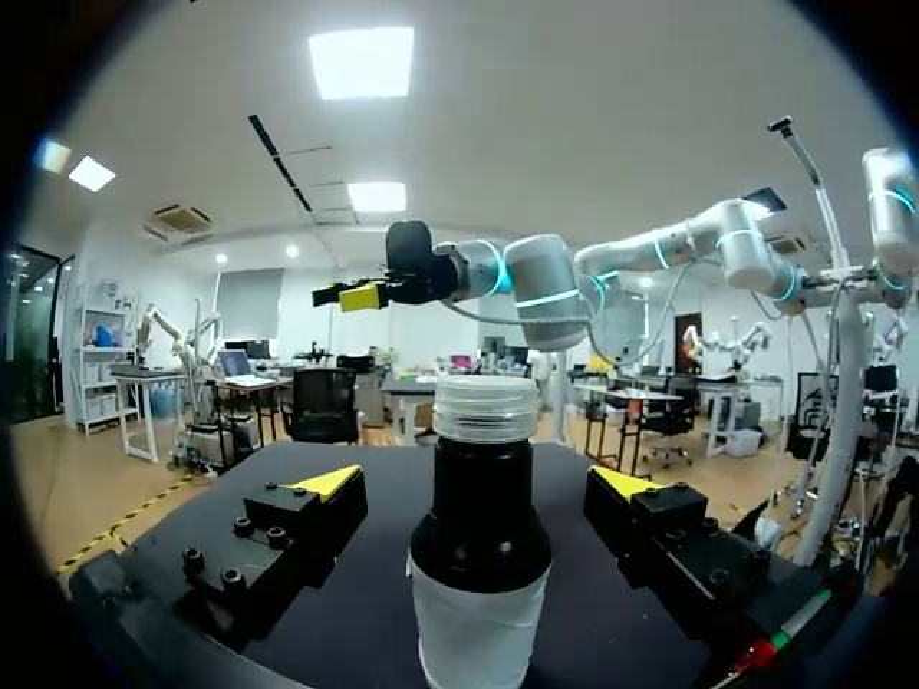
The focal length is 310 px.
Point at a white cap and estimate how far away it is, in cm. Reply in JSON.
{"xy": [477, 408], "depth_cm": 9.5}
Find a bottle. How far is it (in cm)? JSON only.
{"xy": [480, 553], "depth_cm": 8.8}
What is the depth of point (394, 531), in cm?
30.3
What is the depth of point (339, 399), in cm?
162.5
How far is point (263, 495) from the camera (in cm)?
6.6
